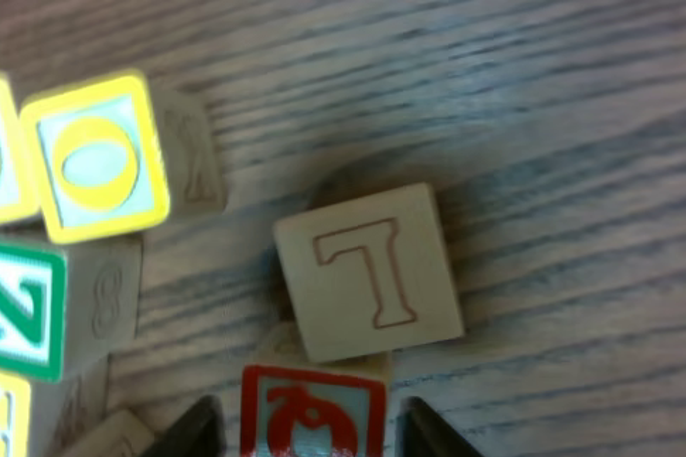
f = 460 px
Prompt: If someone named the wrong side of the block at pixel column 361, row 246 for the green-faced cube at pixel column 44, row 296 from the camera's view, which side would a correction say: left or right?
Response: Left.

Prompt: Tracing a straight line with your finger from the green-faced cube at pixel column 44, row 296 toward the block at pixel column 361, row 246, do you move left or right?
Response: Right.

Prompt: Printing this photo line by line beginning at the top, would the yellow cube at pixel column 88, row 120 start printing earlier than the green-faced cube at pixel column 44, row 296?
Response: Yes.

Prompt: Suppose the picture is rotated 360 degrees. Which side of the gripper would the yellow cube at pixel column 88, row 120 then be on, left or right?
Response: Left.

